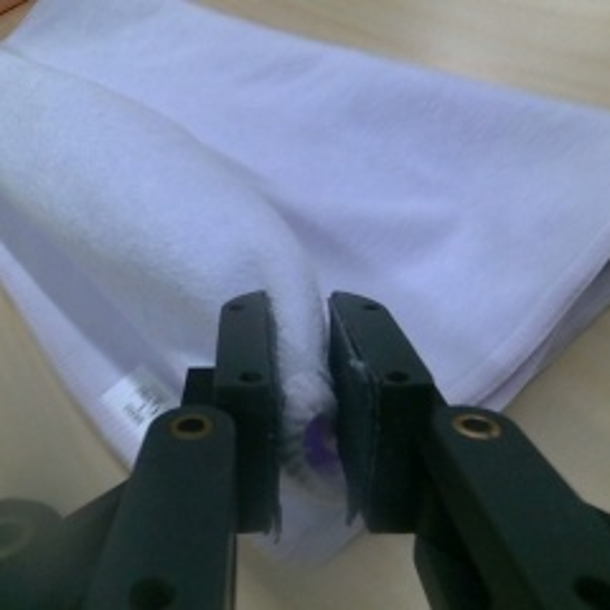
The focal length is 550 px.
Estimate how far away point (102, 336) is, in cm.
19.4
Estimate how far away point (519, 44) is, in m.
0.258
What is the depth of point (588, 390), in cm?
15.4
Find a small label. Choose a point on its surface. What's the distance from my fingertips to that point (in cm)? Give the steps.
Where the fingertips would meet: pixel (294, 336), depth ≈ 11.2 cm
Small label: pixel (141, 397), depth ≈ 17.6 cm
Forward = object depth − fingertip depth = 17.6 − 11.2 = 6.4 cm
Right of the fingertips ≈ -4.4 cm
Down from the fingertips ≈ 2.3 cm
Total distance = √(forward² + right² + down²) = √(6.4² + (-4.4)² + 2.3²) = 8.1 cm
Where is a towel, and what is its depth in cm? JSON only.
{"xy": [179, 158], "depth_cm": 15.7}
